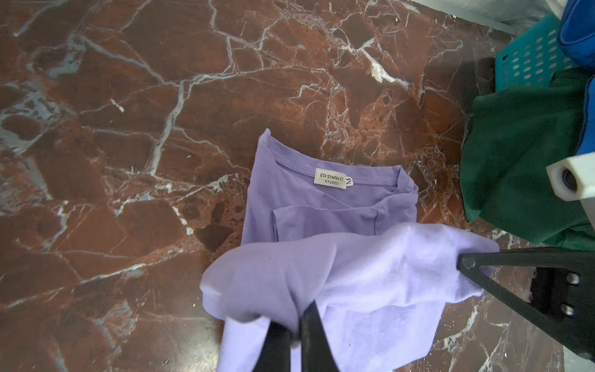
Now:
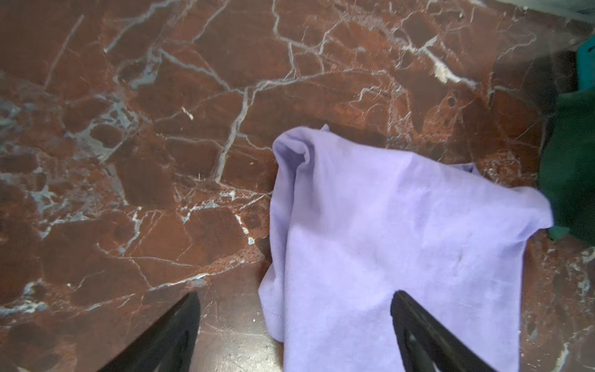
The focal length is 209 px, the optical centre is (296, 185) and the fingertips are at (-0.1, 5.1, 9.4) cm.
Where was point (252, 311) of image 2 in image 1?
[192, 297]
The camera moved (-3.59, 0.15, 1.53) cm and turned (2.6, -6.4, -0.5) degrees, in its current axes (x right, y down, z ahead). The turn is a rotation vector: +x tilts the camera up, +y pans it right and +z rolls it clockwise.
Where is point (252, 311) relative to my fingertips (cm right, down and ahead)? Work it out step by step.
Match in image 1: (192, 297)
Lens distortion: small
Without the rotation = (192, 297) rotated by (-2.6, 6.4, 0.5) degrees = (217, 303)
Disparity in x = 217 − 252 = -35 px
Pixels from centre = 217 − 296 = -79 px
Depth = (focal length × move right − pixels from centre × move ahead) ÷ disparity = (209 × (-3.59) − (-79) × 1.53) ÷ (-35) = (-750.31 − (-120.87)) ÷ (-35) = -629.44 ÷ (-35) = 18.0 cm
Right of the camera ≈ -3.8 cm
Down from the camera ≈ 10.2 cm
From the fingertips = (right, down, depth) − fingertips = (-3.8, 10.2, 18.0) − (-0.1, 5.1, 9.4) = (-3.7, 5.1, 8.6) cm
If I closed now, would that point be between the fingertips? no
